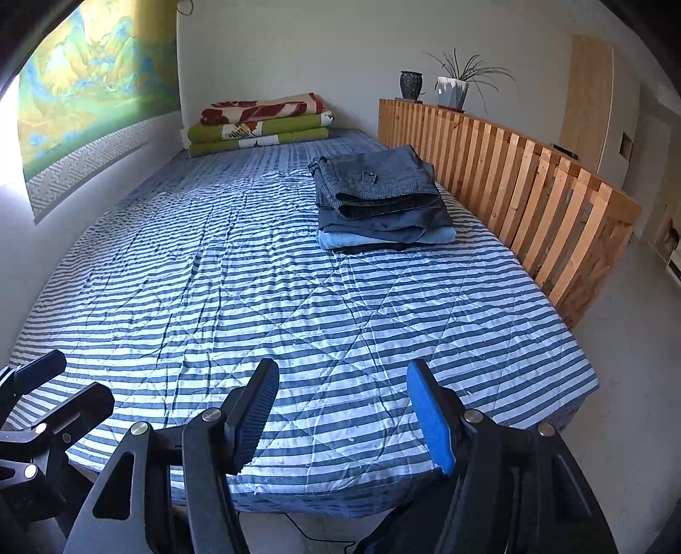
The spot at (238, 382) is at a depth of 11.5 in.
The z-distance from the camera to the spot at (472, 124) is 22.5 in.
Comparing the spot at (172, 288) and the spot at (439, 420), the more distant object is the spot at (172, 288).
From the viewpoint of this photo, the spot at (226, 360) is 12.4 in away.
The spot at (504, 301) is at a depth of 15.5 in.
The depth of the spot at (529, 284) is 16.6 in.
